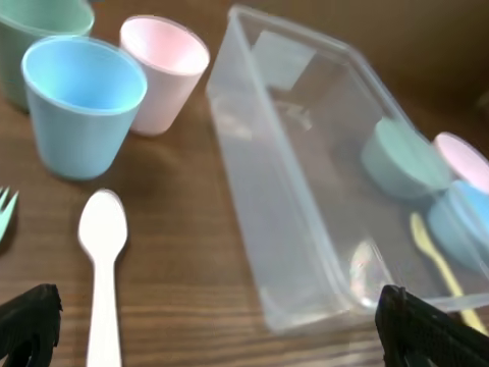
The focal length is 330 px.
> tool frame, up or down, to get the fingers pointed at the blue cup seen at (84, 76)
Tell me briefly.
You'd move up.
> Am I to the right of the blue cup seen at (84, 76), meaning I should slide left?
Yes
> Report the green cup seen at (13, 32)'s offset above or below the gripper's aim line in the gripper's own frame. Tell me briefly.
Go 0.067 m up.
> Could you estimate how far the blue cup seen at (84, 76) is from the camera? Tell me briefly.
Looks like 0.251 m.
